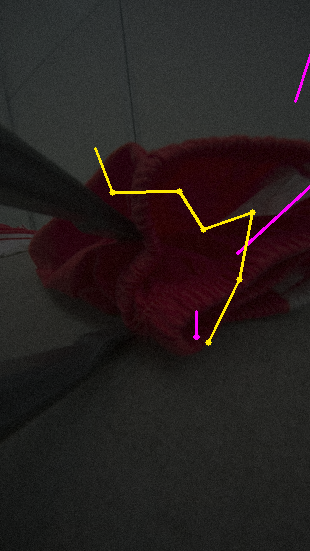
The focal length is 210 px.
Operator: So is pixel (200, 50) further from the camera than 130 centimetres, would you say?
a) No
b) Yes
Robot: a
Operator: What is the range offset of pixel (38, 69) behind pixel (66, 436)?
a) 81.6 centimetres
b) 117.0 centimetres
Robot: a
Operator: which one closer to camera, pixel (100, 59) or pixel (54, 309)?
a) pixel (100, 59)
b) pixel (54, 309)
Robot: b
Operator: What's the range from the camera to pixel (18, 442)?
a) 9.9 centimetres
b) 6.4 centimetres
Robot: b
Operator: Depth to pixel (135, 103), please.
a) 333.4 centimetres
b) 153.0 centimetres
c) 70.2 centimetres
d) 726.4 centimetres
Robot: c
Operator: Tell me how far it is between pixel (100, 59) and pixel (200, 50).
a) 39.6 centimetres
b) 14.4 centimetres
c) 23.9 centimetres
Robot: a
